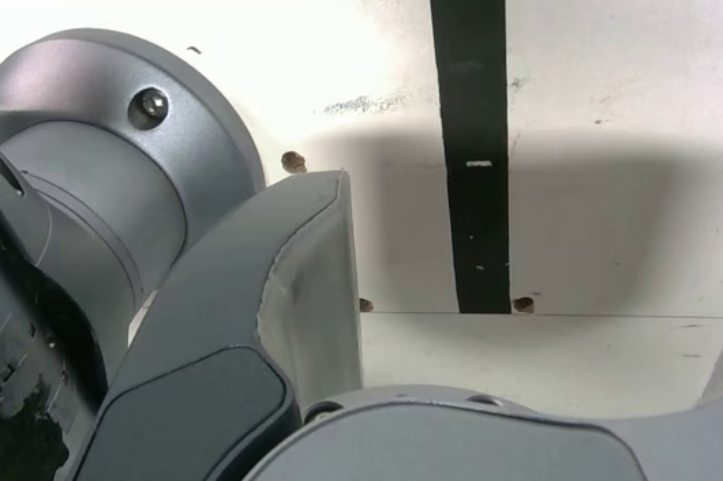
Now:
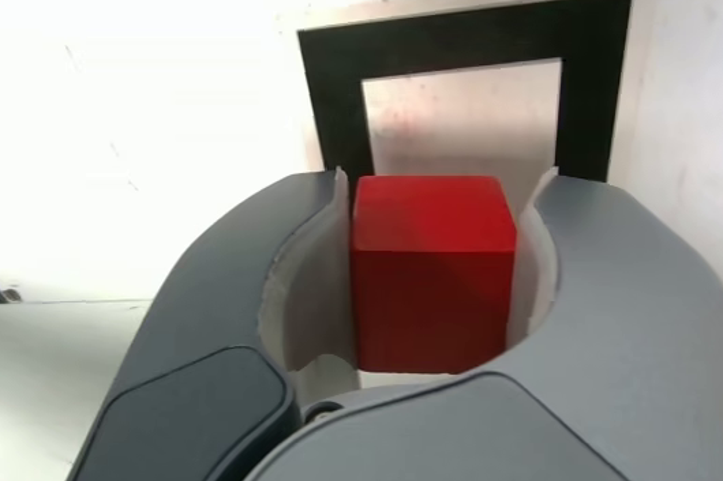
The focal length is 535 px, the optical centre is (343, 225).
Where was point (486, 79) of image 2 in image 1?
out of view
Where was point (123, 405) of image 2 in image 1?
on the gripper
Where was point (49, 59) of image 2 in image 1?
out of view
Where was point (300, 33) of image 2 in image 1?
out of view
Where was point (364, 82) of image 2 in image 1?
out of view
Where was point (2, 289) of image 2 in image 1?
[514, 297]
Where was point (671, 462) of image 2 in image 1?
on the gripper
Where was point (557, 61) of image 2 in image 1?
out of view
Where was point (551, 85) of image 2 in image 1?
out of view
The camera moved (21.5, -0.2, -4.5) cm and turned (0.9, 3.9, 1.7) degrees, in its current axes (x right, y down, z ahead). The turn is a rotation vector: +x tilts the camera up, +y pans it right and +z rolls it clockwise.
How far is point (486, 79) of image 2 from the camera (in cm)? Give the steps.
Same point in image 1: out of view, so can't triangulate
Depth ≈ 16.7 cm
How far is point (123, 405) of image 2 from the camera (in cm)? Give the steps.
Same point in image 1: it moves with the camera, so can't triangulate
Depth ≈ 6.8 cm
